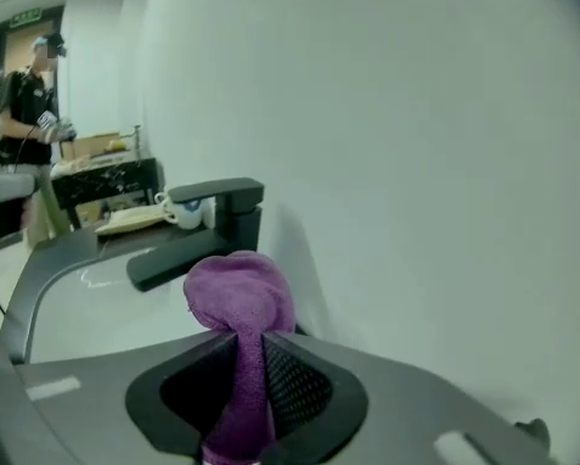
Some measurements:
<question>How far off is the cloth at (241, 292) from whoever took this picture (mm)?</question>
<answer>about 102 mm</answer>
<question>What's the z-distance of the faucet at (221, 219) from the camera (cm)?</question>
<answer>about 19.2 cm</answer>
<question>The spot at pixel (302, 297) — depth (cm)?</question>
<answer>about 24.7 cm</answer>
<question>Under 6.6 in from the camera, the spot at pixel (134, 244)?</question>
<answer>nope</answer>
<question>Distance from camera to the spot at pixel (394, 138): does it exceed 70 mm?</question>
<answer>yep</answer>
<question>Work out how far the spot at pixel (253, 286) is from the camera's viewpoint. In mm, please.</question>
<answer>about 107 mm</answer>
